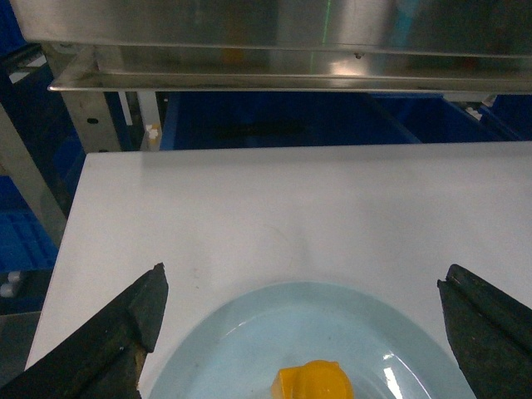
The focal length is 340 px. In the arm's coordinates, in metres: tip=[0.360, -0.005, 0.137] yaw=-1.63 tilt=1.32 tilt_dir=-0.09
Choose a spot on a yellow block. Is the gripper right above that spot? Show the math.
Yellow block: pixel (314, 381)
Going straight down, the gripper lands at: (276, 374)
Error right in the image ≈ 0.014 m
Error up in the image ≈ -0.007 m
Image right, in the arm's axes = (cos(yaw), sin(yaw)) = (cos(-1.63), sin(-1.63)) = (-0.059, -0.998)
Image up, in the arm's axes = (-sin(yaw), cos(yaw)) = (0.998, -0.059)
Move = error right * image right + error up * image up = 0.014 * (-0.059, -0.998) + (-0.007) * (0.998, -0.059) = (-0.008, -0.014) m
Goal = tip + move = (0.360, -0.005) + (-0.008, -0.014) = (0.352, -0.019) m
Length of the move = sqrt((-0.008)^2 + (-0.014)^2) = 0.016 m
Lined up (within 0.02 m)? 0.016 < 0.02, so yes
